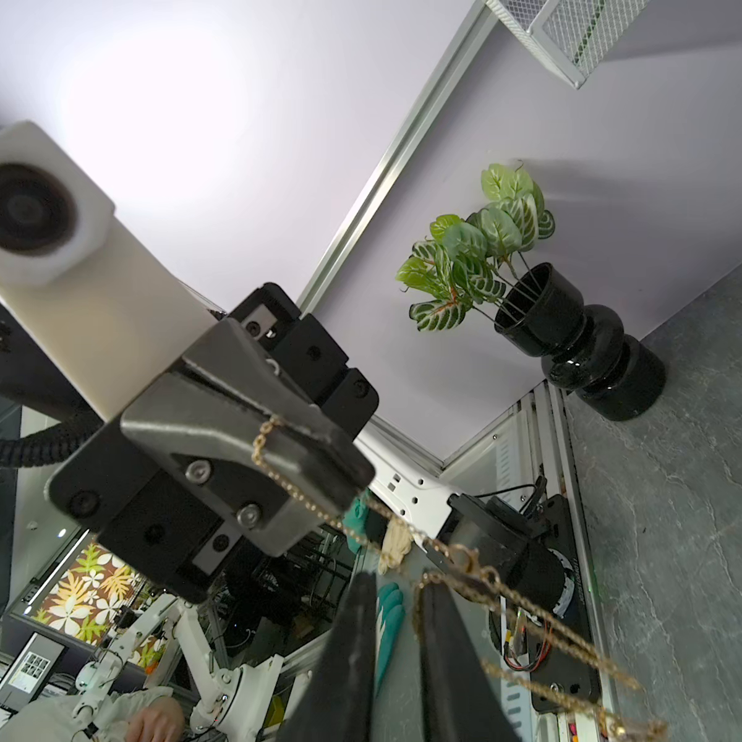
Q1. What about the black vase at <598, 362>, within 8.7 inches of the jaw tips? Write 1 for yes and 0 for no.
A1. 0

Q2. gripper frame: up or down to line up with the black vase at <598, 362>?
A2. down

